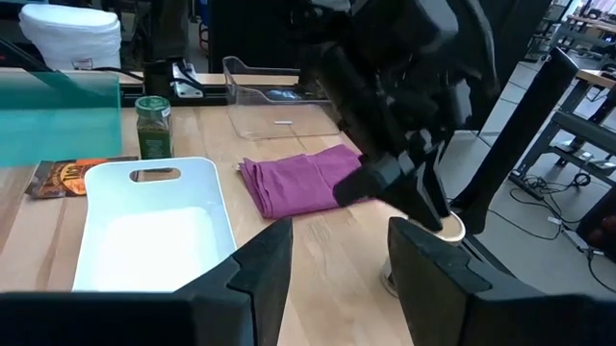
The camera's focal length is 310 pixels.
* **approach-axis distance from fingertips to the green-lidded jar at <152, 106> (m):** 0.34
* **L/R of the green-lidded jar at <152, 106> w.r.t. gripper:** left
